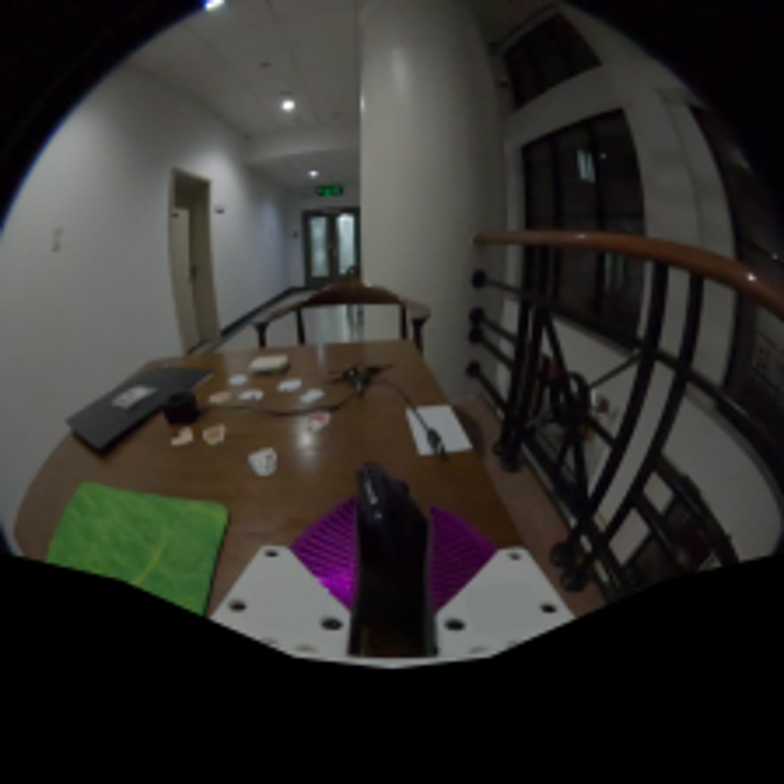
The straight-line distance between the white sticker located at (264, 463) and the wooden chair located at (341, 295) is 105.0 cm.
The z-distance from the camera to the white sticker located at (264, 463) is 30.4 cm.
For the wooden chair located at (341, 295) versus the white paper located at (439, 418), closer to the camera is the white paper.
